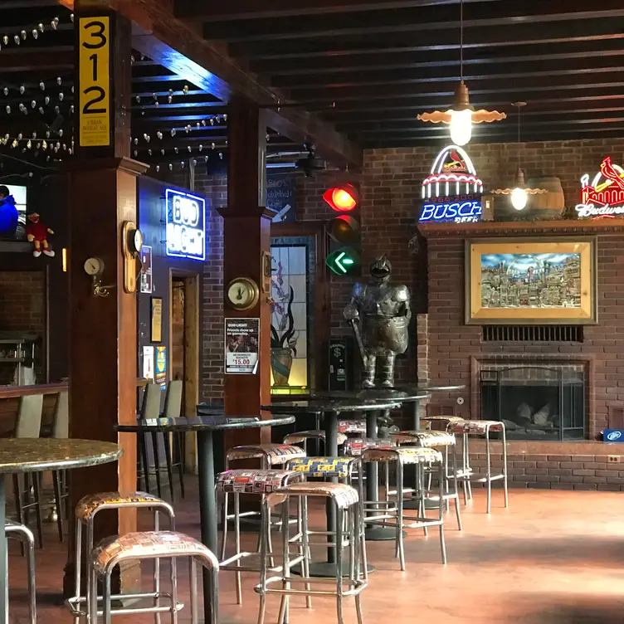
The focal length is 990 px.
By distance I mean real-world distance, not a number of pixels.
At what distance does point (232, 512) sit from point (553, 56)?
3.99 meters

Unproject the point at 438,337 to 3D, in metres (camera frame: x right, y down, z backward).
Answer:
(1.26, 0.25, -9.84)

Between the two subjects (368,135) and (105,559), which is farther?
(368,135)

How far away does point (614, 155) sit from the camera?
9938 millimetres

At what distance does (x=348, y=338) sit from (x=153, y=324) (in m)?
2.15

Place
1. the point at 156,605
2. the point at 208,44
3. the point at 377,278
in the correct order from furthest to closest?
the point at 377,278 > the point at 208,44 > the point at 156,605

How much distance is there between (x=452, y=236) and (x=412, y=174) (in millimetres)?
972

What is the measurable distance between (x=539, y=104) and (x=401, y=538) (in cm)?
427

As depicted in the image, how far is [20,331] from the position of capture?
10734mm

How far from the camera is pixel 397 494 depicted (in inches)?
233

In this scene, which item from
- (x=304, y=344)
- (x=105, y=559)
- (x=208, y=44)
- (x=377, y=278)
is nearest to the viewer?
(x=105, y=559)

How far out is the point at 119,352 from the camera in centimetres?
511

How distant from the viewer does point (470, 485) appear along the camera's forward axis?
891 centimetres

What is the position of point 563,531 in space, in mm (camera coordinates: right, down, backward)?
(1776, 1547, -6953)

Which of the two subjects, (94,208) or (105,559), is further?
(94,208)

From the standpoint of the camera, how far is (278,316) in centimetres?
1104

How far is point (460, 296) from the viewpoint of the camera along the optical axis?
9.80 meters

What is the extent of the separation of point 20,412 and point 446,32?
3.71 metres

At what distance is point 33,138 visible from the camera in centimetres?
850

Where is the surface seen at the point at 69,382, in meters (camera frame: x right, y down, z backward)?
(-1.28, 0.37, -5.21)

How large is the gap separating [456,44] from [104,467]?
346cm

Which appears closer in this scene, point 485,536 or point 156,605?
point 156,605

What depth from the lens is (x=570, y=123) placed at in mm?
9133
